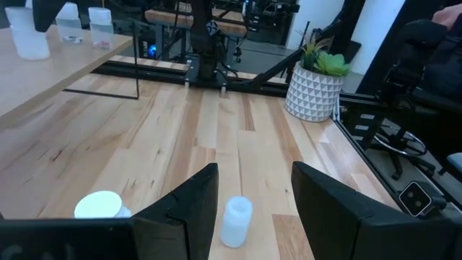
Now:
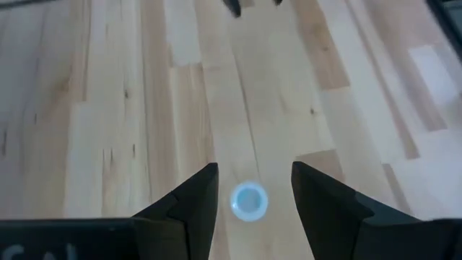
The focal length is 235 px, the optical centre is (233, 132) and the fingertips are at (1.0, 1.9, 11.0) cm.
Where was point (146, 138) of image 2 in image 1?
[163, 179]
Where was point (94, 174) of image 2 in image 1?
[115, 191]
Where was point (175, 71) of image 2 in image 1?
[196, 148]
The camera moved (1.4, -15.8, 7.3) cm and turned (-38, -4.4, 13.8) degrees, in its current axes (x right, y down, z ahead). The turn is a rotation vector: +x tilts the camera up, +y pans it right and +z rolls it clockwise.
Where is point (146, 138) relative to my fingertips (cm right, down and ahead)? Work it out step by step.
Match in image 1: (163, 179)
Lens distortion: small
Corrected for the turn = (163, 179) rotated by (38, 4.4, -13.8) degrees = (172, 31)
Disparity in y = 31 - 138 = -107 px
Pixels from centre = 31 - 132 = -101 px
Depth = (focal length · move down - pixels from centre · move ahead) / disparity = (235 · (-15.8) - (-101) · 7.3) / (-107) = (-3713 - (-737.3)) / (-107) = -2975.7 / (-107) = 27.8 cm
Right of the camera = (x - centre x) · depth / focal length = (146 - 233) · 27.8 / 235 = -10.3 cm
Down from the camera = (y - centre y) · depth / focal length = (138 - 132) · 27.8 / 235 = 0.7 cm
From the fingertips = (right, down, depth) - fingertips = (-10.3, 0.7, 27.8) - (1.0, 1.9, 11.0) = (-11.3, -1.2, 16.8) cm
Between the fingers? no
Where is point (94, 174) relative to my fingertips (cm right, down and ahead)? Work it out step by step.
Match in image 1: (115, 191)
Lens distortion: small
Corrected for the turn = (115, 191) rotated by (38, 4.4, -13.8) degrees = (133, 56)
Disparity in y = 56 - 174 = -118 px
Pixels from centre = 56 - 132 = -76 px
Depth = (focal length · move down - pixels from centre · move ahead) / disparity = (235 · (-15.8) - (-76) · 7.3) / (-118) = (-3713 - (-554.8)) / (-118) = -3158.2 / (-118) = 26.8 cm
Right of the camera = (x - centre x) · depth / focal length = (94 - 233) · 26.8 / 235 = -15.9 cm
Down from the camera = (y - centre y) · depth / focal length = (174 - 132) · 26.8 / 235 = 4.8 cm
From the fingertips = (right, down, depth) - fingertips = (-15.9, 4.8, 26.8) - (1.0, 1.9, 11.0) = (-16.9, 2.9, 15.8) cm
Between the fingers? no
